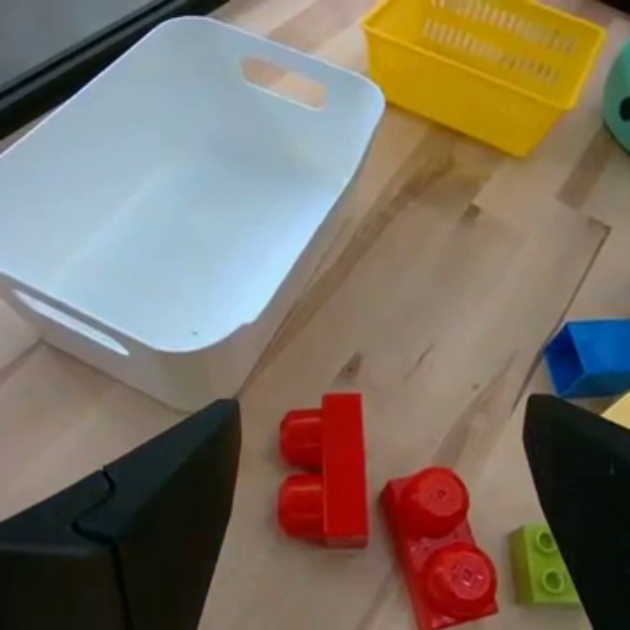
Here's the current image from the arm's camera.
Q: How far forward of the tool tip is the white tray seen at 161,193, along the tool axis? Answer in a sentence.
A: To be level with the white tray seen at 161,193, the gripper must still advance 263 mm.
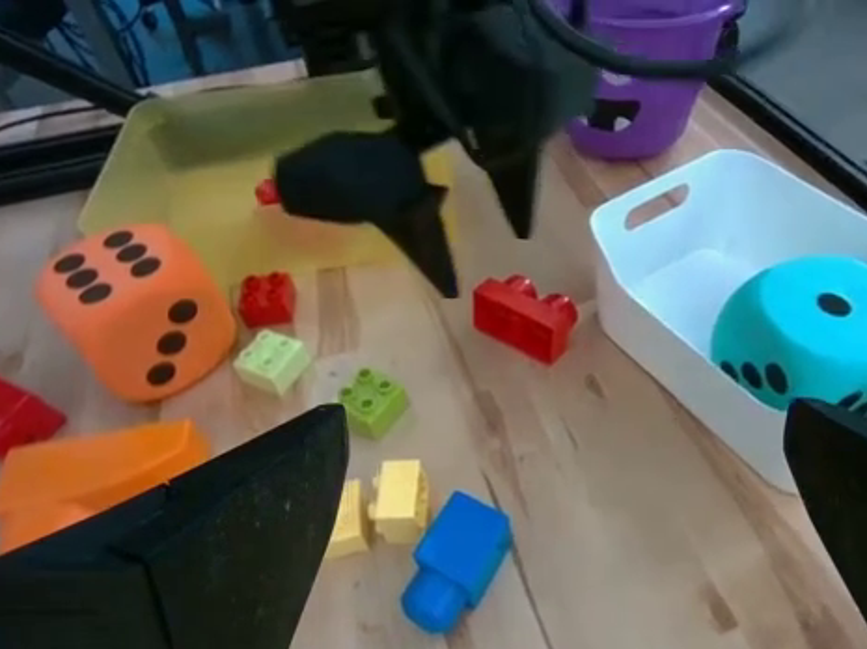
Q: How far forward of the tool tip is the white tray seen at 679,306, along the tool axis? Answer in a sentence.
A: To be level with the white tray, the gripper must still advance 303 mm.
